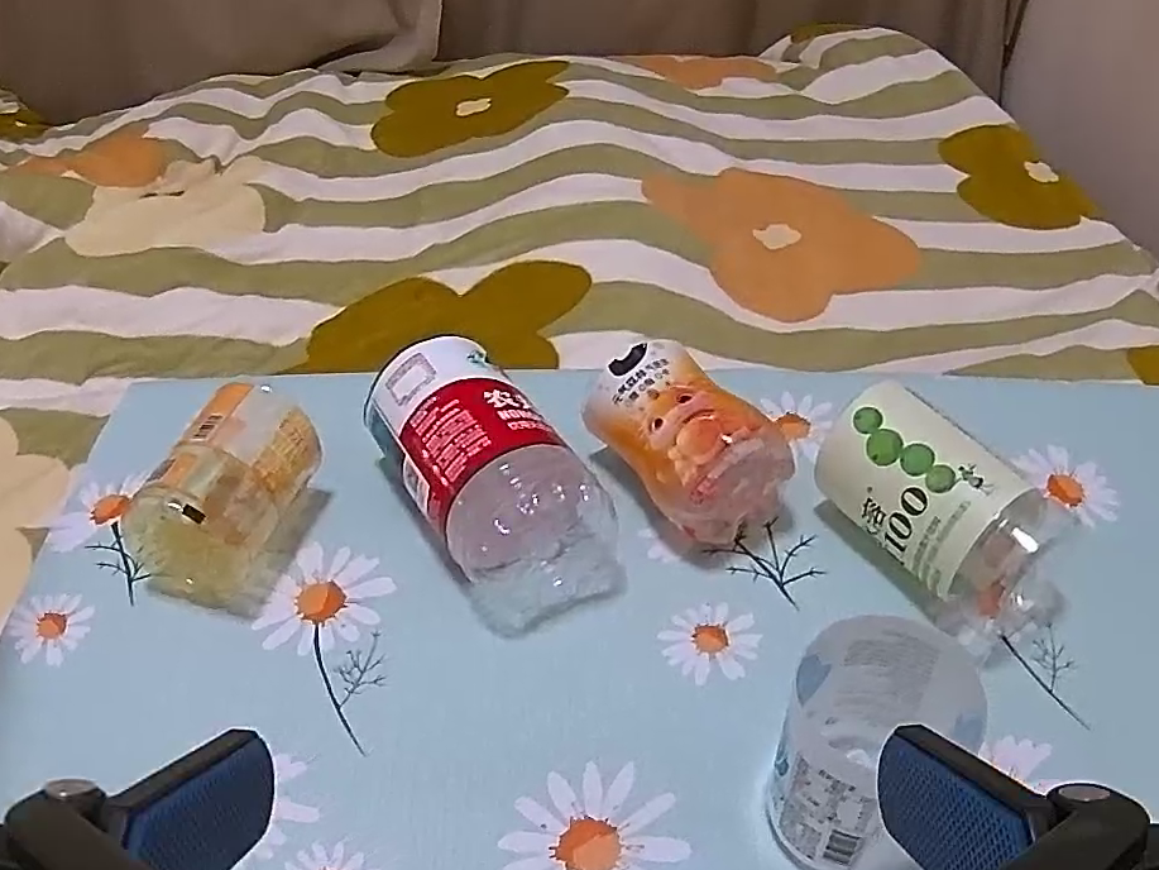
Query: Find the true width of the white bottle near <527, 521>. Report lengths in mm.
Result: 60 millimeters
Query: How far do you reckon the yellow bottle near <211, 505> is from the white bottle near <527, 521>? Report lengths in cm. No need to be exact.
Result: 12 centimeters
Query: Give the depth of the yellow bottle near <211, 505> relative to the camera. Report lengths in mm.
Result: 349 millimeters
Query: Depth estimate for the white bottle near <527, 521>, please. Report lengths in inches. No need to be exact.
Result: 14 inches
